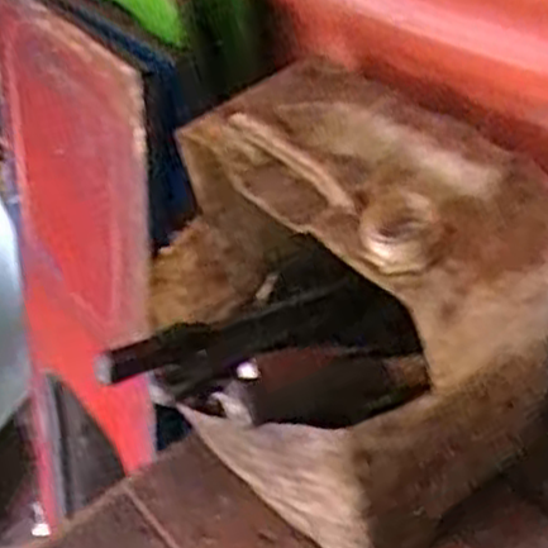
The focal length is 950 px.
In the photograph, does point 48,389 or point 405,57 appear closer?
point 405,57

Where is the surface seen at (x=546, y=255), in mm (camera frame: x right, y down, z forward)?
(200, -14, 689)

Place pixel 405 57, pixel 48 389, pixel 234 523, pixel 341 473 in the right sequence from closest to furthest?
pixel 341 473 → pixel 405 57 → pixel 234 523 → pixel 48 389

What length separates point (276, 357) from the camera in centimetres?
74.0

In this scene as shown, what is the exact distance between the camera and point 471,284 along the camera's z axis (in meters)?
0.628

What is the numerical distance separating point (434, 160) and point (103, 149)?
372 millimetres

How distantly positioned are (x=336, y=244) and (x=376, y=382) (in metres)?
0.148

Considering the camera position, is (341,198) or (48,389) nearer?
(341,198)

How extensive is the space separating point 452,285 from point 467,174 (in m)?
0.124

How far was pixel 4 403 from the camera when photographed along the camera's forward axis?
1.509 metres

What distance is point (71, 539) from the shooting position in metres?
0.887

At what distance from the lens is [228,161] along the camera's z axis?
30.50 inches

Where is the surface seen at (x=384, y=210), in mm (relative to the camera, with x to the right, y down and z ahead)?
(78, -44, 667)

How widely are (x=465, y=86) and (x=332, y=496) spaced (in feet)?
1.134

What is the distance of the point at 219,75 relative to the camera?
44.31 inches

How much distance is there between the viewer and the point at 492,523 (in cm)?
83.2

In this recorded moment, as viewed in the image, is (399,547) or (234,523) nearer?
(399,547)

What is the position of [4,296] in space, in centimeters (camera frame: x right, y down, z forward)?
(-41.2, 3.6, 149.6)

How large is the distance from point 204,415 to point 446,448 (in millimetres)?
183

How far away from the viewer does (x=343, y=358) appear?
29.89 inches

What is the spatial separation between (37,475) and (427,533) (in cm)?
98.4

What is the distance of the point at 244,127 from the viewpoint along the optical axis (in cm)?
77.1

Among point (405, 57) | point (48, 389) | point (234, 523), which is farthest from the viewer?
point (48, 389)
